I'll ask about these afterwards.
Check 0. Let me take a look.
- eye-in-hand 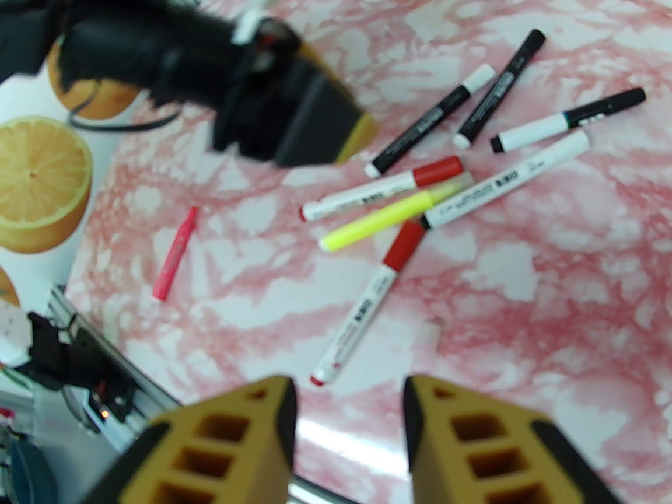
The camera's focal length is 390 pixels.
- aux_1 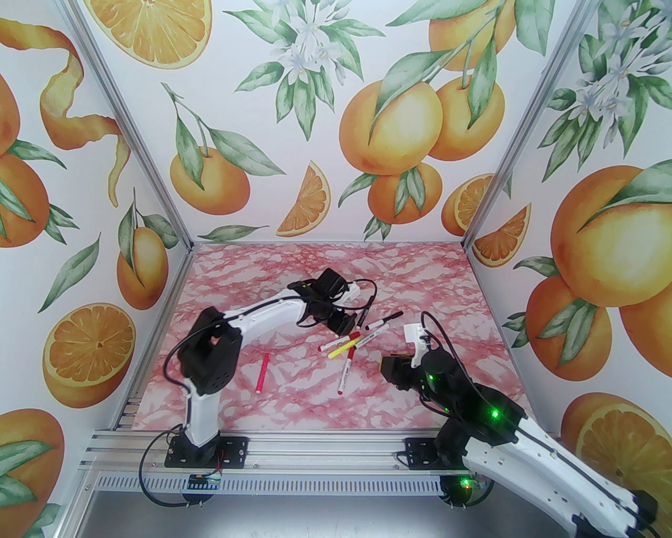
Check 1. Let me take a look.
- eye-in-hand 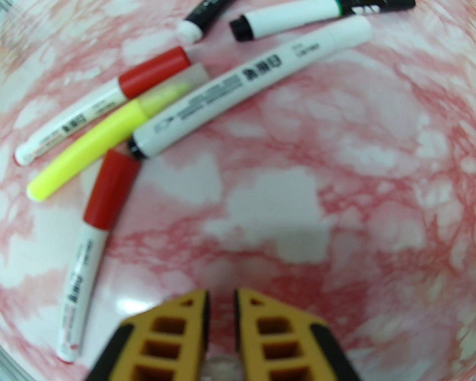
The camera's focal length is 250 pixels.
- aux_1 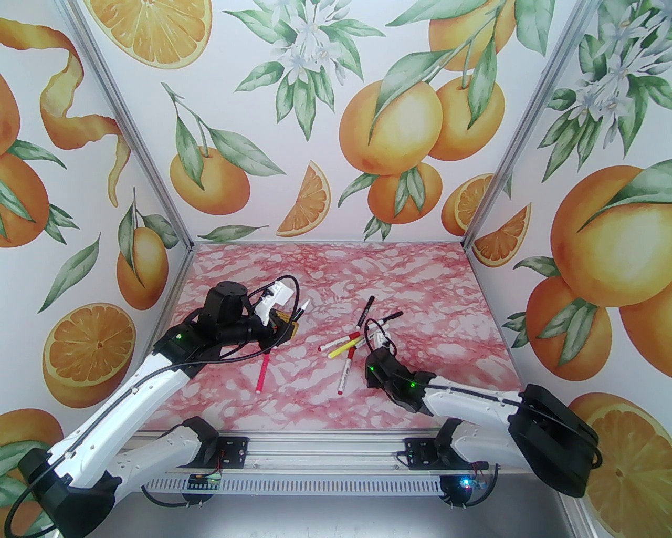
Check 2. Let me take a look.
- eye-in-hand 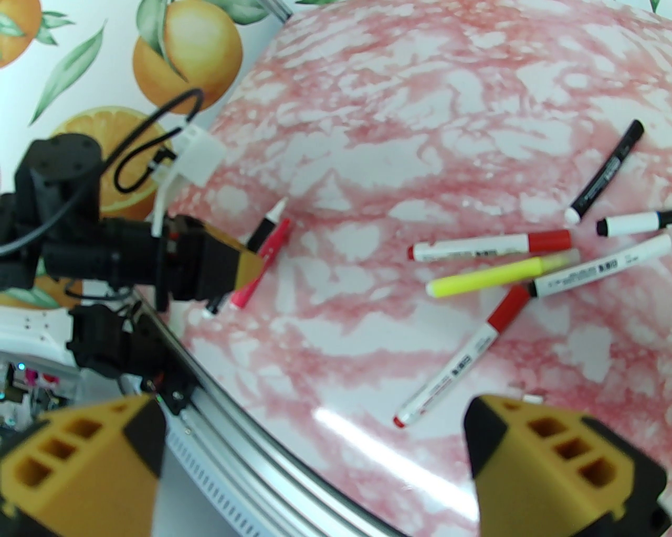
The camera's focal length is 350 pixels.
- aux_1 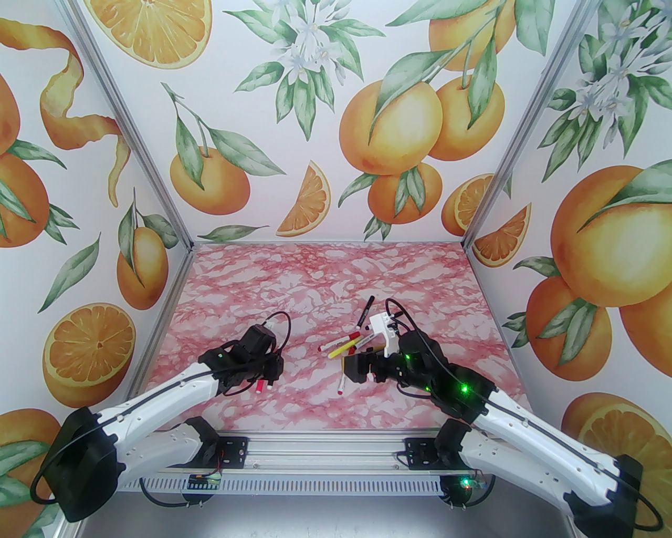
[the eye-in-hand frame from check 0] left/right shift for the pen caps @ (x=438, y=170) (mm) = right 65
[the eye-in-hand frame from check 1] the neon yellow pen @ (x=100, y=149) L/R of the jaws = left
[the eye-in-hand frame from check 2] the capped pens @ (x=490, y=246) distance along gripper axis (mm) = 171
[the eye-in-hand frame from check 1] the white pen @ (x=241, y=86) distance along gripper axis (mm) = 52
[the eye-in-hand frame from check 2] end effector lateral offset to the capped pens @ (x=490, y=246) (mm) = right 137
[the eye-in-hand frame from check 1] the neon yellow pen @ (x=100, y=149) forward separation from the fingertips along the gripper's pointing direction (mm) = 54
